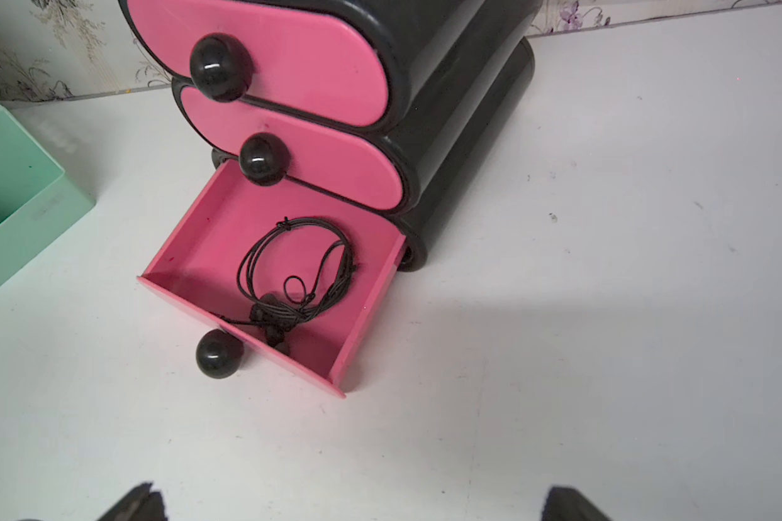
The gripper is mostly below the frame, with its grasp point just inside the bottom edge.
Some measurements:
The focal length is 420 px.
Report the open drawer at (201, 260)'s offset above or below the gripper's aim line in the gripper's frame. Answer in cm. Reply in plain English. It's 6.0 cm down.
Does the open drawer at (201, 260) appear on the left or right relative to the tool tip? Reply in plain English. Confirmed: left.
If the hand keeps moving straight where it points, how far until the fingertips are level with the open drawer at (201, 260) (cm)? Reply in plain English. About 24.7 cm, forward only.
